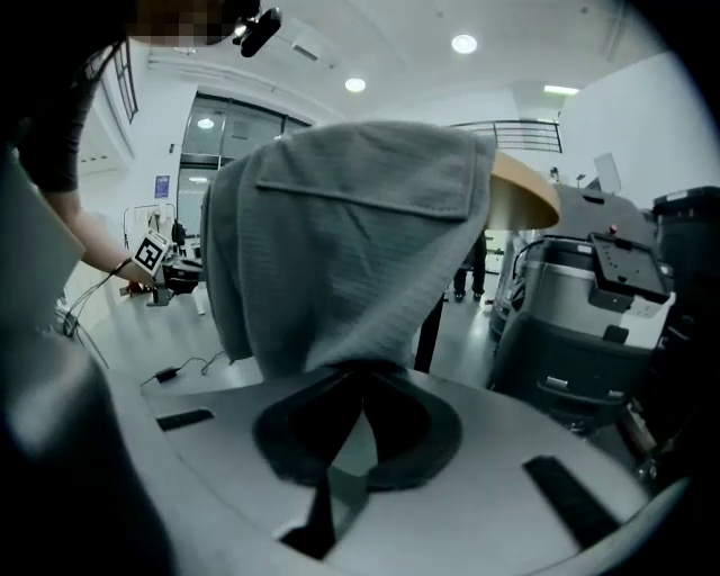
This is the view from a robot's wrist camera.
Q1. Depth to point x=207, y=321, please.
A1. 49.5 in

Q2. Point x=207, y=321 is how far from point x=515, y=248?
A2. 102.5 in

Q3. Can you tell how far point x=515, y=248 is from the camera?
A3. 35.7 in

